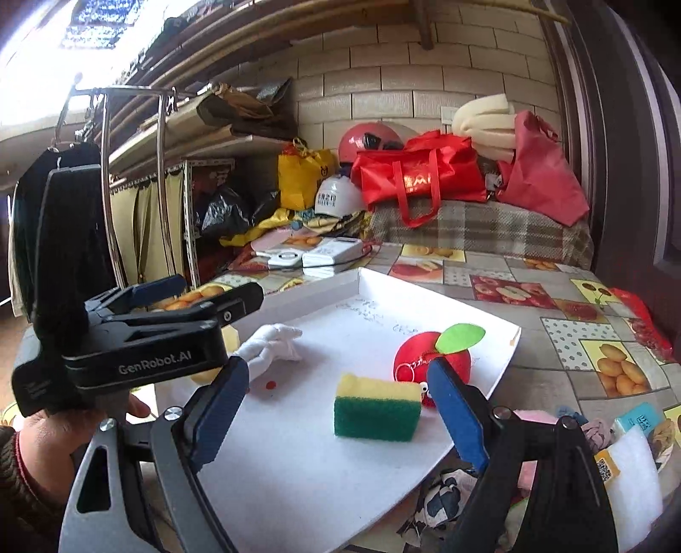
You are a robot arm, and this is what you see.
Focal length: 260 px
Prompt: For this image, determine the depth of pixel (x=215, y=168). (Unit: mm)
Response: 1034 mm

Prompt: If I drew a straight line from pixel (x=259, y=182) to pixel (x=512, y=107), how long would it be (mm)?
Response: 1138 mm

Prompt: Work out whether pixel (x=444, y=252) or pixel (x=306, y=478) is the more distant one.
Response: Pixel (x=444, y=252)

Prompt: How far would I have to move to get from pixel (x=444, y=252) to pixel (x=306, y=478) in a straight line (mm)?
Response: 590 mm

